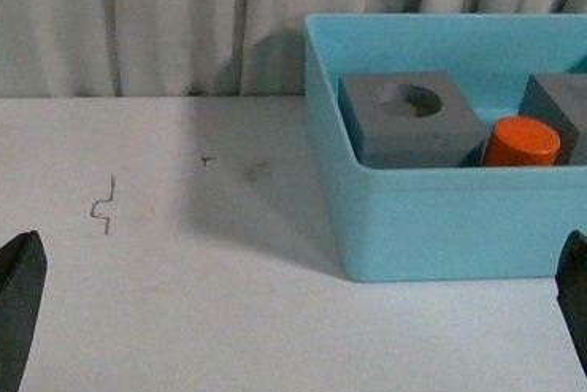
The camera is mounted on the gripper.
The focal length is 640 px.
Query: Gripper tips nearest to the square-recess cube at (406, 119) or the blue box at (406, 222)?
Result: The blue box, it's closer.
